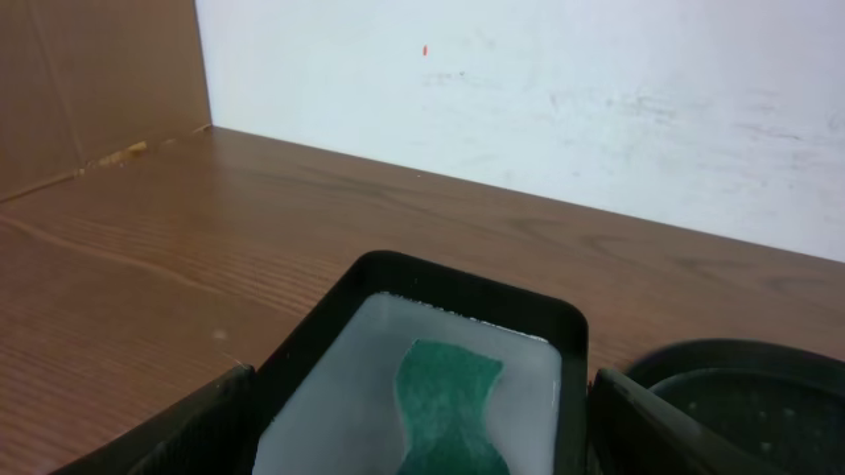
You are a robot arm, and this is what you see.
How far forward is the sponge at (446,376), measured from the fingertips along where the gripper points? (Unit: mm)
134 millimetres
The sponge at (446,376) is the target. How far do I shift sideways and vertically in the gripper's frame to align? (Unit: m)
0.014 metres to the right and 0.126 metres down
